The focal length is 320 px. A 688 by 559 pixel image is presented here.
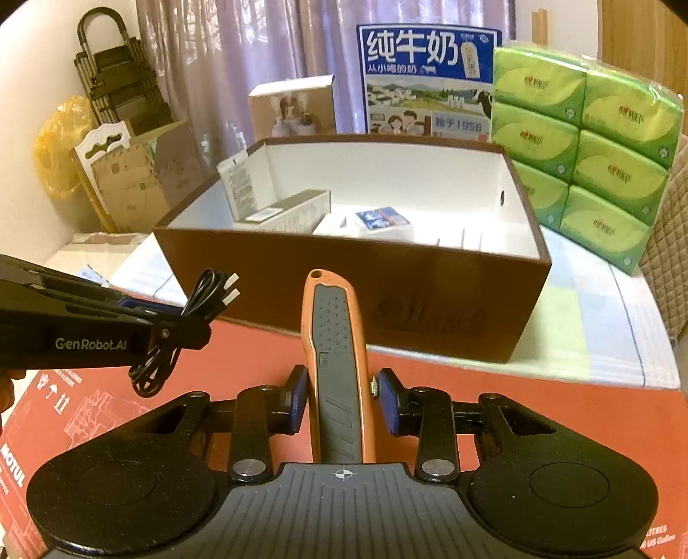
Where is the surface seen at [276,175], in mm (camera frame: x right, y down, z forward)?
(-104, -188, 463)

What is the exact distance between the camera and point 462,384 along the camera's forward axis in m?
0.26

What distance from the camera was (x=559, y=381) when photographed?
0.791 feet

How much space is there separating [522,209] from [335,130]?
323 mm

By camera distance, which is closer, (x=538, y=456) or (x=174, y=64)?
(x=538, y=456)

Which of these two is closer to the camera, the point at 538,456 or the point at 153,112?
the point at 538,456

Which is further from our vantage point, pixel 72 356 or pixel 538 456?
pixel 72 356

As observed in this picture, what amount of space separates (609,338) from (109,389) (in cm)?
54.6

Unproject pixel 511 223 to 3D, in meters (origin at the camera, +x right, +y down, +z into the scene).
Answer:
(0.174, -0.078, 0.298)

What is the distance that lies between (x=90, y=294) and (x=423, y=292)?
0.717 ft

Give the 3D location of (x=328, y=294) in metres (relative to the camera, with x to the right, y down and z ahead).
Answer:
(-0.008, -0.002, 0.163)

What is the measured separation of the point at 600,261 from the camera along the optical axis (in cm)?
34.1

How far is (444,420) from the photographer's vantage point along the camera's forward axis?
7.6cm

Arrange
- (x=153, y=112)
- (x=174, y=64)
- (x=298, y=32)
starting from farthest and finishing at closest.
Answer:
1. (x=153, y=112)
2. (x=174, y=64)
3. (x=298, y=32)

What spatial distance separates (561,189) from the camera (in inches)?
13.60

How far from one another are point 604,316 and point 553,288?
0.07m

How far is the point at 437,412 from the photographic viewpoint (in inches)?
3.19

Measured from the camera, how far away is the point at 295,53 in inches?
43.76

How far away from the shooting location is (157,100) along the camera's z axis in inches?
55.16

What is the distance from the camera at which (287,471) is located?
0.06 m

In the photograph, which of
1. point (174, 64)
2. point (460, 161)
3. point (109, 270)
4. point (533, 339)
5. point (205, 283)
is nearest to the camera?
point (205, 283)

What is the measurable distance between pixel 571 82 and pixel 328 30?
1.20m

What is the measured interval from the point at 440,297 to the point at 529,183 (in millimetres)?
298
